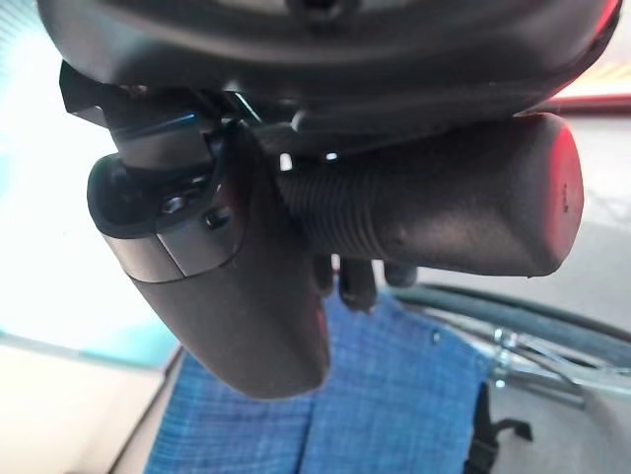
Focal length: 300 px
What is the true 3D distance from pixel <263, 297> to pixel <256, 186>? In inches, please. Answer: approximately 1.0 in
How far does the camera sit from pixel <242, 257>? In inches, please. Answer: approximately 2.5 in
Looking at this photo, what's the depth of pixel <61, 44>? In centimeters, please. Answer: approximately 4.4 cm
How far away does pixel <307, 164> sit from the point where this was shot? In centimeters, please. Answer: approximately 9.0 cm
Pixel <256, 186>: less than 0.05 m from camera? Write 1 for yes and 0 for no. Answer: 0
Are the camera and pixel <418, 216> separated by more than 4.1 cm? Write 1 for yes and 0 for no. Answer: 1
